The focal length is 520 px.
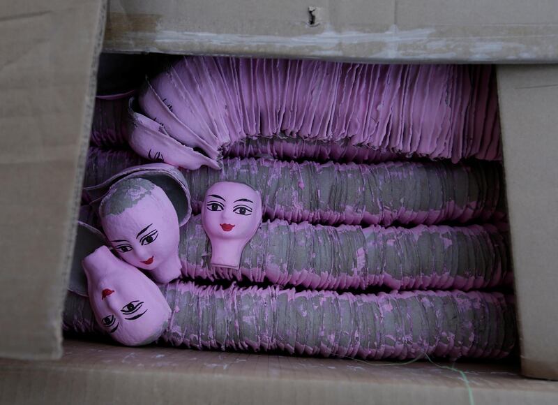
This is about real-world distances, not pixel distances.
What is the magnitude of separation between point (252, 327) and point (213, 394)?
16 cm

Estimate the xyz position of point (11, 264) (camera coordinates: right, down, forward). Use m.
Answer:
(-0.26, 0.06, 0.50)

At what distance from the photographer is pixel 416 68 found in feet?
2.26

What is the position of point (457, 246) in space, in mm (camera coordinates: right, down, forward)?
(255, 63, 744)

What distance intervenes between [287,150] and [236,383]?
360 millimetres

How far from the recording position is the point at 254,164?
2.56 feet

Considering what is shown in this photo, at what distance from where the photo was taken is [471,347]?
713 millimetres

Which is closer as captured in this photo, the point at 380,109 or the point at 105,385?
the point at 105,385

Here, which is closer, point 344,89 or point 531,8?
point 531,8

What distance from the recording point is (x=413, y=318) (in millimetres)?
722

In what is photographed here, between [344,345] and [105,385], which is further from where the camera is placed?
[344,345]

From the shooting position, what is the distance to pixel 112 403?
0.56 meters

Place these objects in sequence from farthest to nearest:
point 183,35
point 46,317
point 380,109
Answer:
point 380,109, point 183,35, point 46,317

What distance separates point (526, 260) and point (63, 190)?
504mm

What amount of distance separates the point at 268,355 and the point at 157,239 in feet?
0.73

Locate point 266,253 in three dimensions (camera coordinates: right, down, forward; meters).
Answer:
(-0.02, 0.07, 0.74)

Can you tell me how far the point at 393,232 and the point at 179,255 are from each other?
314 mm

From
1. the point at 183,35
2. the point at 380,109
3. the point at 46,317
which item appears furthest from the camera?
the point at 380,109

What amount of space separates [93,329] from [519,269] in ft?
1.84

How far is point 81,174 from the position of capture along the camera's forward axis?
504 mm

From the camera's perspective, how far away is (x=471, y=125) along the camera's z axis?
0.70 m

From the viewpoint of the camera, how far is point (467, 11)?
0.57 metres

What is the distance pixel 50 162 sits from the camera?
51 cm
